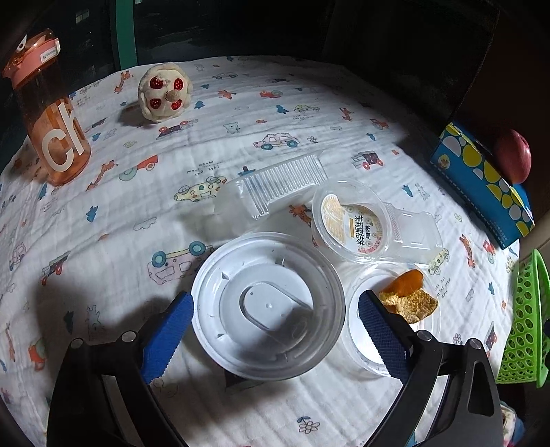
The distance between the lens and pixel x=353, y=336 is 133mm.
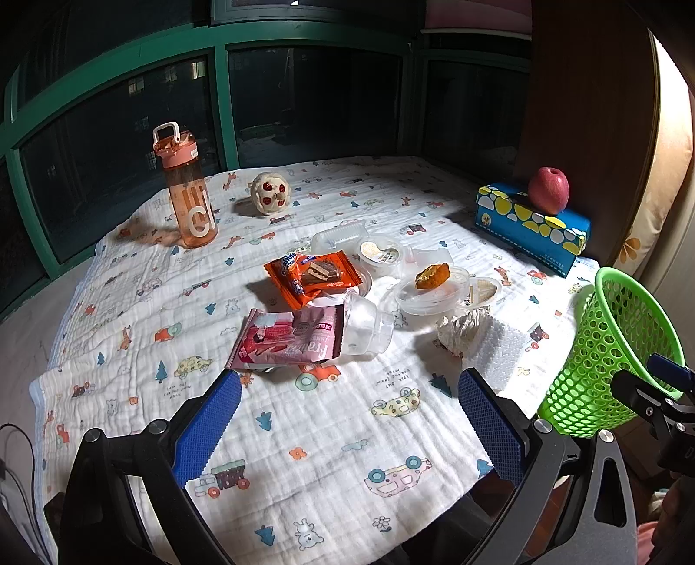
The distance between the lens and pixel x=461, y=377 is 107mm.
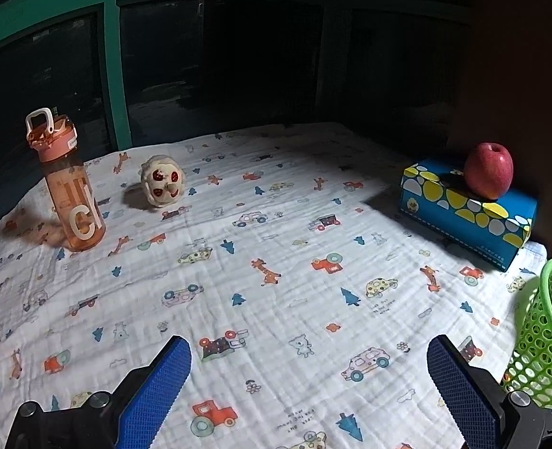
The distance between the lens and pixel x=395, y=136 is 758mm.
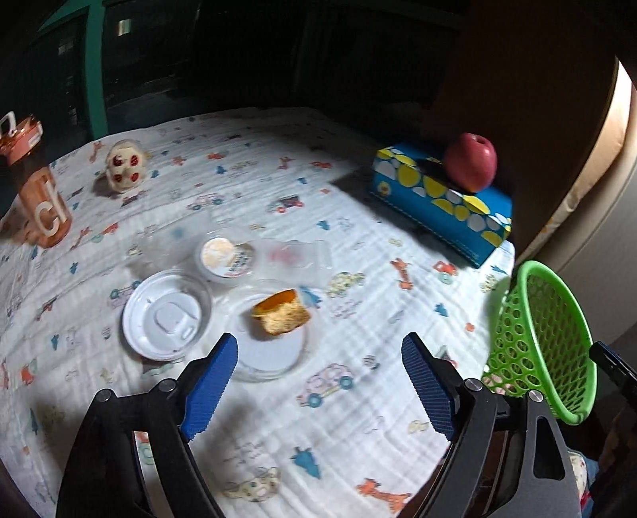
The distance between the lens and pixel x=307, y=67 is 580mm.
